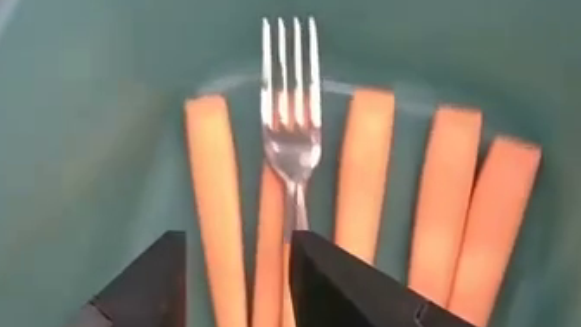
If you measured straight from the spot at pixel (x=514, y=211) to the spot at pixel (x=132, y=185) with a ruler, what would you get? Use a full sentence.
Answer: A string stretched from the spot at pixel (x=514, y=211) to the spot at pixel (x=132, y=185) would measure 149 millimetres.
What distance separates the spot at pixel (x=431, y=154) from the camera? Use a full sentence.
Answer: Judging by eye, the spot at pixel (x=431, y=154) is 236 millimetres from the camera.
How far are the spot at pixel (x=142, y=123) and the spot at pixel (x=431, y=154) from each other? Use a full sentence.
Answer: The real-world distance between the spot at pixel (x=142, y=123) and the spot at pixel (x=431, y=154) is approximately 116 millimetres.
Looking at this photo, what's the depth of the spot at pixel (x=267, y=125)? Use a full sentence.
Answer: The camera is separated from the spot at pixel (x=267, y=125) by 241 millimetres.
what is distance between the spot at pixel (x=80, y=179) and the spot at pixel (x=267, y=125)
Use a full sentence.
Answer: The distance separating the spot at pixel (x=80, y=179) and the spot at pixel (x=267, y=125) is roughly 85 millimetres.
